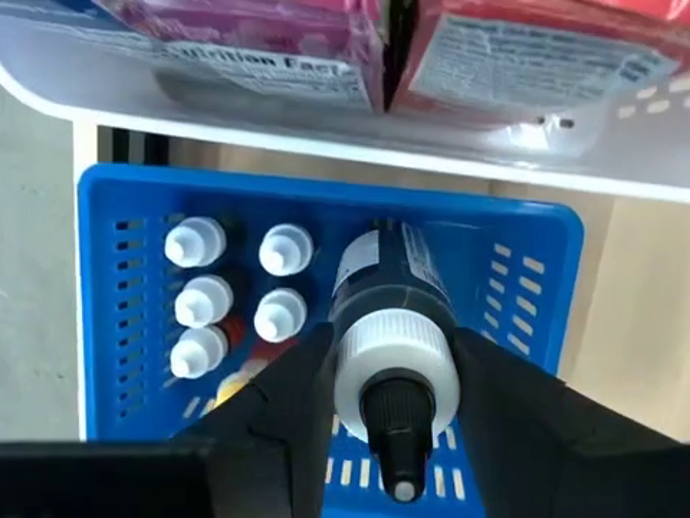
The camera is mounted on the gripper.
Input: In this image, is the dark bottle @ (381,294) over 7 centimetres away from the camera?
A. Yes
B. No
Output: A. Yes
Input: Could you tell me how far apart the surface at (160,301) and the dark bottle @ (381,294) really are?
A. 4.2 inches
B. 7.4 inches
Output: A. 4.2 inches
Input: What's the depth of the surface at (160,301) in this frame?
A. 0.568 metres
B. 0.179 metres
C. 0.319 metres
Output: B. 0.179 metres
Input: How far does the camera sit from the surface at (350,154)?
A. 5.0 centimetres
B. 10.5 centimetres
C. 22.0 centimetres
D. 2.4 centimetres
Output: B. 10.5 centimetres
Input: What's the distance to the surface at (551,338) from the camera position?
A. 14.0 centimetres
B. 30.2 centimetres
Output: A. 14.0 centimetres
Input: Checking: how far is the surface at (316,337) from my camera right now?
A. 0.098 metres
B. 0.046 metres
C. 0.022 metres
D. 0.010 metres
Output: A. 0.098 metres
